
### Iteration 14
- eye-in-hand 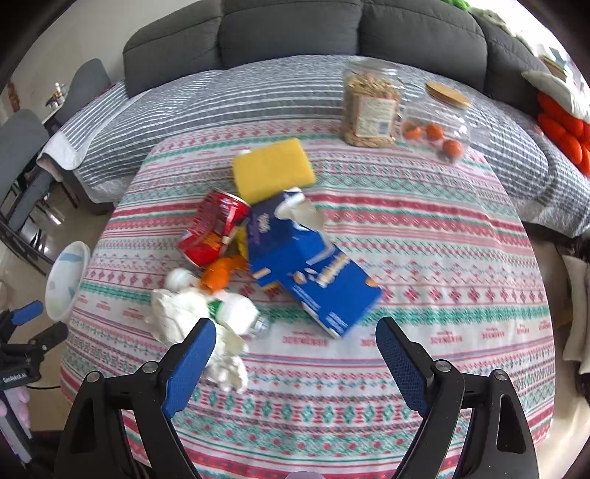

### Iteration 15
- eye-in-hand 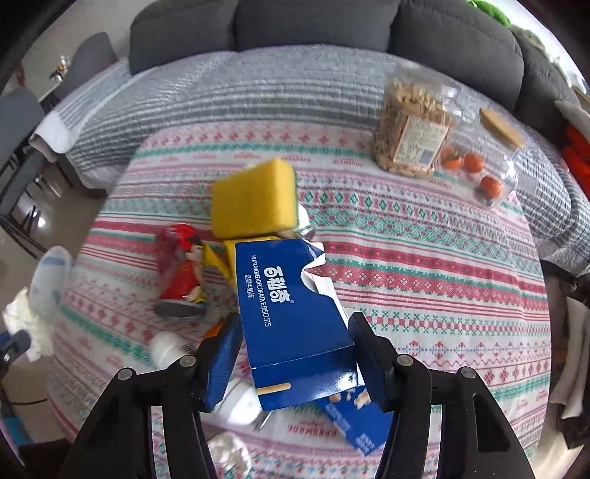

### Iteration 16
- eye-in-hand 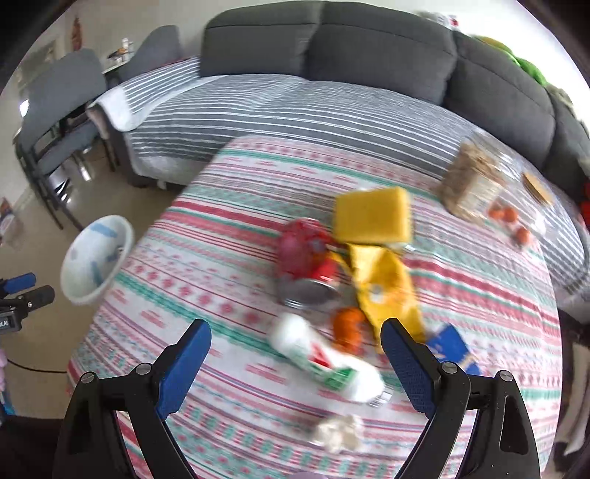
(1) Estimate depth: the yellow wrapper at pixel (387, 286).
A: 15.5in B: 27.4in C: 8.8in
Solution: C
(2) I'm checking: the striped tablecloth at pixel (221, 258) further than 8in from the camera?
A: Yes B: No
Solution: A
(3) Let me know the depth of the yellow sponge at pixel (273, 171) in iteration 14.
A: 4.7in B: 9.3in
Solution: B
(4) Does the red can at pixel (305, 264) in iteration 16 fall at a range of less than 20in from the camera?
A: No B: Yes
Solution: B
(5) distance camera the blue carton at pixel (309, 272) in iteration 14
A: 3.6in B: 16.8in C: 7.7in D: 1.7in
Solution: C
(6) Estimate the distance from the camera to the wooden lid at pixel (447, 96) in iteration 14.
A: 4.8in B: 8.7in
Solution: B
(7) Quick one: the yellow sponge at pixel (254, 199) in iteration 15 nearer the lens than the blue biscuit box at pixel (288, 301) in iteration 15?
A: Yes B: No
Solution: B
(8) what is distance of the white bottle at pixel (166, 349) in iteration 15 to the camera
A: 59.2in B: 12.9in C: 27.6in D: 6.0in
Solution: D
